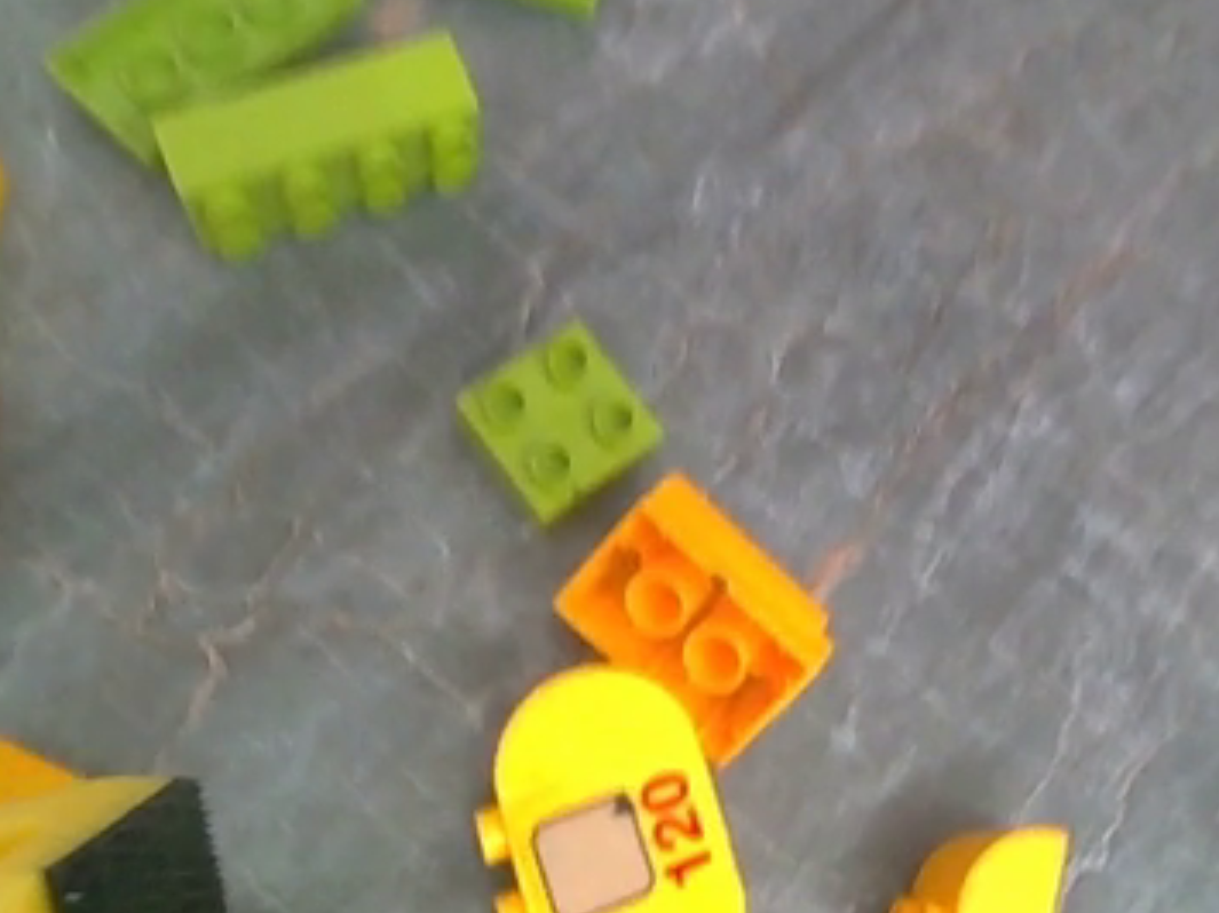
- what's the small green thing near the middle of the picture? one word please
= block
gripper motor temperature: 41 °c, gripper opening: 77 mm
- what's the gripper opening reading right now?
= the gripper opening reads 77 mm.
- For the small green square at [564, 420], is its width over 1.4cm? Yes or no?
= Yes.
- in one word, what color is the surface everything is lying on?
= gray
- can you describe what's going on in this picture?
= a bunch of chunky plastic toy pieces are scattered around, seen from above. there are green ones toward the top left and middle, an orange one lying with its hollow side up, and some yellow pieces along the bottom. one of the yellow pieces has a number printed on it in red.
